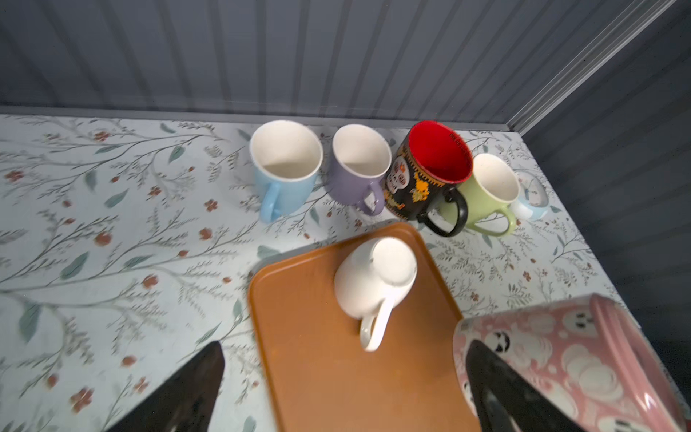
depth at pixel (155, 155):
0.345 m.
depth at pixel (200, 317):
0.278 m.
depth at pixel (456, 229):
0.336 m.
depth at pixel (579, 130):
0.552 m.
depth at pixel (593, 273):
0.485 m.
